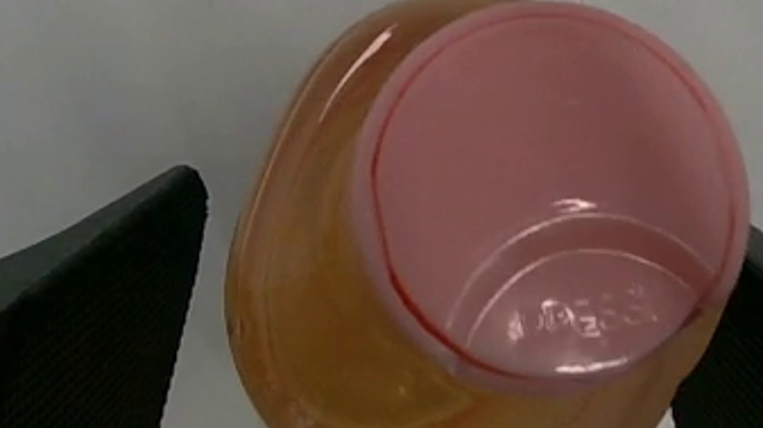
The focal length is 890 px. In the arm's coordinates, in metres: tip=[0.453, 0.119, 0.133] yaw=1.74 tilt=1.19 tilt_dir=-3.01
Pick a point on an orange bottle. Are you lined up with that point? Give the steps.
Orange bottle: pixel (352, 379)
Where the gripper would land if it went straight down: (419, 187)
Offset right in the image ~ -0.010 m
Offset up in the image ~ -0.030 m
Image right, in the arm's axes = (cos(yaw), sin(yaw)) = (cos(1.74), sin(1.74)) = (-0.168, 0.986)
Image up, in the arm's axes = (-sin(yaw), cos(yaw)) = (-0.986, -0.168)
Move = offset right * image right + offset up * image up = -0.010 * (-0.168, 0.986) + (-0.030) * (-0.986, -0.168) = (0.031, -0.005) m
Target = tip + move = (0.453, 0.119) + (0.031, -0.005) = (0.484, 0.114) m
Distance to move = sqrt(0.031**2 + (-0.005)**2) = 0.031 m
Lined up (within 0.02 m)? 0.031 >= 0.02, so no
